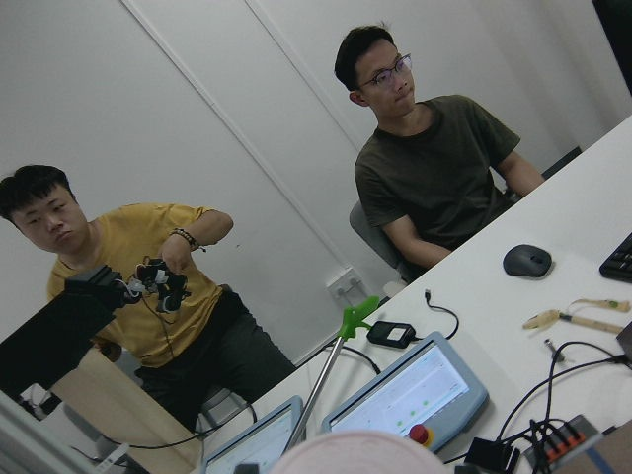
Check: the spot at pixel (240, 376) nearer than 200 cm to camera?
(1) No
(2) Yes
2
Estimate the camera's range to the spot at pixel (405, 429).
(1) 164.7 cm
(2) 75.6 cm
2
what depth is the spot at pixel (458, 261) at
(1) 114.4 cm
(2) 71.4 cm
1
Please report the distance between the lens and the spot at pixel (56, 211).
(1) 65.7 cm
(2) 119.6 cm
2
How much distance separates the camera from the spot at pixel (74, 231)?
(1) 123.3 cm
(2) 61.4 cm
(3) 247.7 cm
1
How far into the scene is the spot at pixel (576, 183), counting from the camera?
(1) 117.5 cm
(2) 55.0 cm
1
